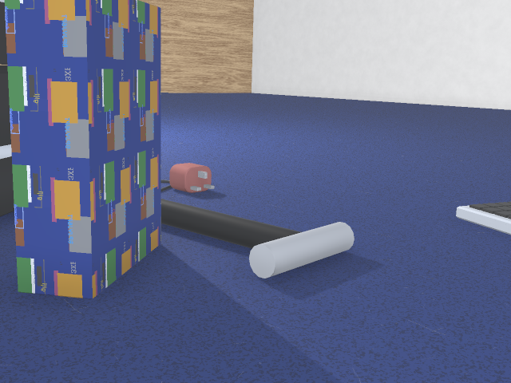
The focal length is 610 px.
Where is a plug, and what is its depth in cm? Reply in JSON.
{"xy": [190, 177], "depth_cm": 79.8}
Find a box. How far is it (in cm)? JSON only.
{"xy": [84, 140], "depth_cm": 40.3}
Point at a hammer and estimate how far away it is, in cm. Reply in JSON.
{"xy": [257, 233], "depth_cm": 53.6}
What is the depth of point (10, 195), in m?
0.637
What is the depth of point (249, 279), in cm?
47.3
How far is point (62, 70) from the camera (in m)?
0.396
